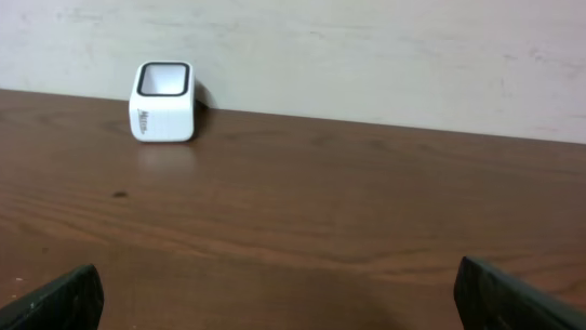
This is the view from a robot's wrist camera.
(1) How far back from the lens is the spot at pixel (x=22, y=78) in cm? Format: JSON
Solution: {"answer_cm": 60.5}
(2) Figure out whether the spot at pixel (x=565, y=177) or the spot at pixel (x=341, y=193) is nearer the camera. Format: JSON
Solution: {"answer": "spot at pixel (x=341, y=193)"}
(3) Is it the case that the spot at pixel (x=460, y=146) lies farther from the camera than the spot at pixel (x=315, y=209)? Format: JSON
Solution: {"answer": true}
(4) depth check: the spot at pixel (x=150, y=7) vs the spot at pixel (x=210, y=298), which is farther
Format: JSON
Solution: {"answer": "spot at pixel (x=150, y=7)"}
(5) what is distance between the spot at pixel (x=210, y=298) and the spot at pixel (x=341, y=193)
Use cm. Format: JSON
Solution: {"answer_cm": 20.0}
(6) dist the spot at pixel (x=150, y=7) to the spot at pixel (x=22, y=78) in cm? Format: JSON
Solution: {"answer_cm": 29.7}
